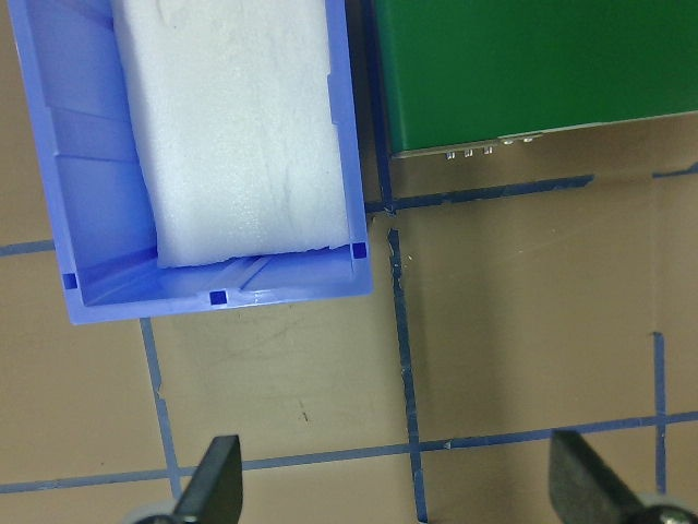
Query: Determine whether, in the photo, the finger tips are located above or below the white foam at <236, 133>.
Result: The finger tips appear below the white foam at <236, 133> in the photo.
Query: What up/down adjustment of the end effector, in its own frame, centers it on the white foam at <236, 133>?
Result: Go 13.2 centimeters up.
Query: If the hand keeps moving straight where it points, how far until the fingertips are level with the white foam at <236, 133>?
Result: About 25.4 centimeters along the axis.
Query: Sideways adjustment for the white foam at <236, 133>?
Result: From here, 10.6 centimeters to the left.
